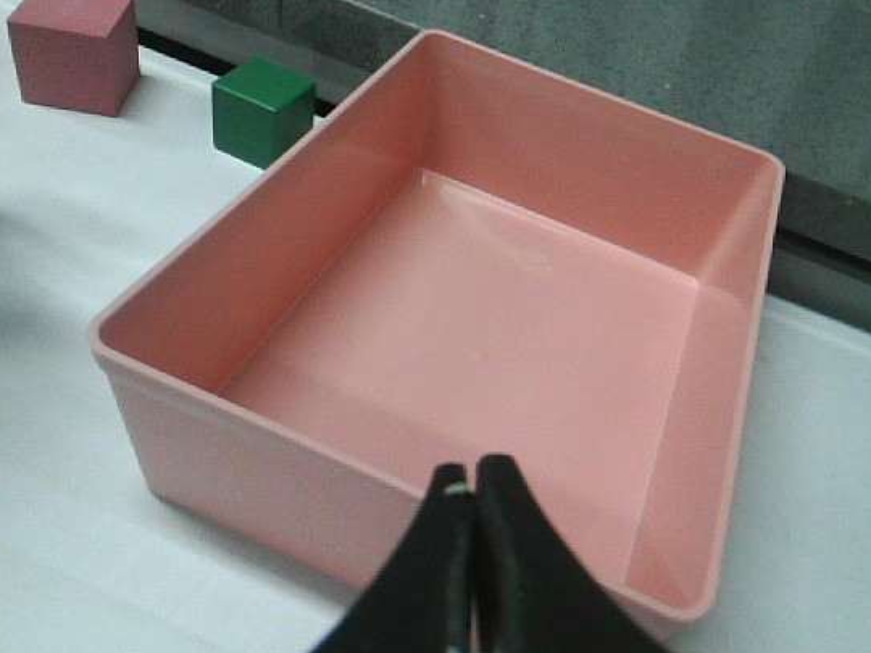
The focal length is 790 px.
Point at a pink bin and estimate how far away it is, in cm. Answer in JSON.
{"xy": [505, 258], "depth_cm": 52.0}
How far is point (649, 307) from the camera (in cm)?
51.6
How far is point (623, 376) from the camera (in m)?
0.467
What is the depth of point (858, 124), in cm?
56.5
